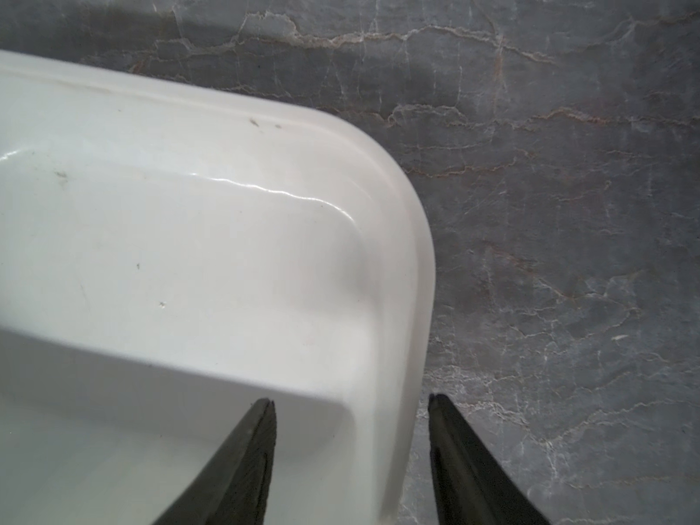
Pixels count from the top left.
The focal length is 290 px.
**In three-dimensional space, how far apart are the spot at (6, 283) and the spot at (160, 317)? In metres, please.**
0.085 metres

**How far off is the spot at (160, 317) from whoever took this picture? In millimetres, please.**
156 millimetres

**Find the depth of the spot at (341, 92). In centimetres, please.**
15.5 centimetres

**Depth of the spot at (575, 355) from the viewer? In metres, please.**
0.155 metres

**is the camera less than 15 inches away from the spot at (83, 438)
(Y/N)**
Y

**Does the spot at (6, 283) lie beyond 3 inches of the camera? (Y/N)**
Y

